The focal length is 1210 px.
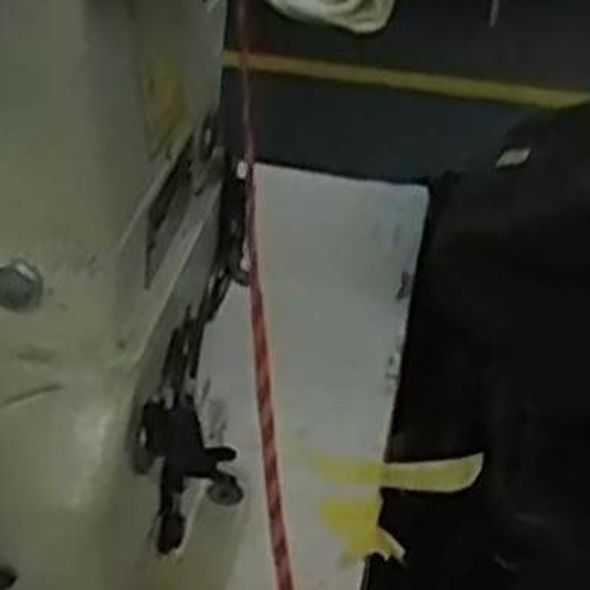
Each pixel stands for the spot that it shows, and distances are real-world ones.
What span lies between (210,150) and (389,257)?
0.993ft

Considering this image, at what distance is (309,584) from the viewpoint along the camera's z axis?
18.98 inches

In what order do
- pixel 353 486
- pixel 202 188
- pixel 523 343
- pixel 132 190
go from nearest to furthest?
pixel 132 190, pixel 202 188, pixel 353 486, pixel 523 343

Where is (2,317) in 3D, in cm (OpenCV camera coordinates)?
(-8.0, 0.6, 32.8)

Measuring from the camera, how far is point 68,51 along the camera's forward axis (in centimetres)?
29.2

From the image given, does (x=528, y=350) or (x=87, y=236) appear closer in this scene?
(x=87, y=236)

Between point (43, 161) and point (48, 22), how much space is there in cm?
3.6

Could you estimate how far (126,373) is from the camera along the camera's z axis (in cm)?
32.9

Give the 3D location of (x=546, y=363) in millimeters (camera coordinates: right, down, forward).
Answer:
(126, 34, 611)

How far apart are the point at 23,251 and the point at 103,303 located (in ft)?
0.083

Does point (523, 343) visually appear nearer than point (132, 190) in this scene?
No

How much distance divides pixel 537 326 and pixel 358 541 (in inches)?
6.46

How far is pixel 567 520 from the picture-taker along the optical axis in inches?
23.75

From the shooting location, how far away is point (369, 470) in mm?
546

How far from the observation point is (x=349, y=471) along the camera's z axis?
54.9 centimetres

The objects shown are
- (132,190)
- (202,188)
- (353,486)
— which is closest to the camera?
(132,190)

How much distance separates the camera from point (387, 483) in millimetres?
548

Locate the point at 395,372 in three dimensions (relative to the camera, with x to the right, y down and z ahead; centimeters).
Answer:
(5.0, 3.9, 61.2)

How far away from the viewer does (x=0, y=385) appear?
12.94 inches

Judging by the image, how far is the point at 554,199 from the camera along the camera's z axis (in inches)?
25.01

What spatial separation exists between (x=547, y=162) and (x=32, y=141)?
0.401 meters

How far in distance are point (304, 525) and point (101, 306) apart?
0.221 meters
